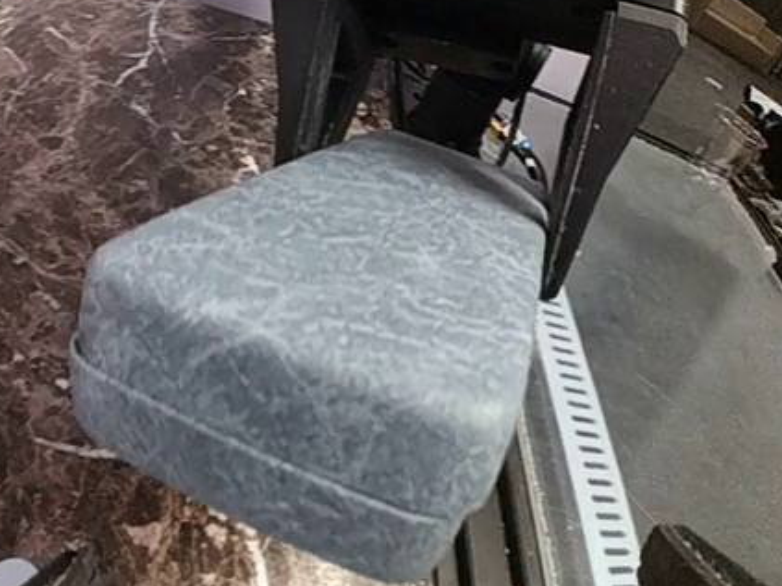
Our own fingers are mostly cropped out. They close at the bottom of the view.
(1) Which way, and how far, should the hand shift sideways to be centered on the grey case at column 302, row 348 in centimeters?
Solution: left by 1.1 centimeters
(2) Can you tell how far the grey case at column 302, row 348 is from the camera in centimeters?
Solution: 7.5 centimeters
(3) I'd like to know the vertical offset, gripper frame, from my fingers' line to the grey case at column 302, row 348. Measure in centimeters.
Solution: up by 4.4 centimeters
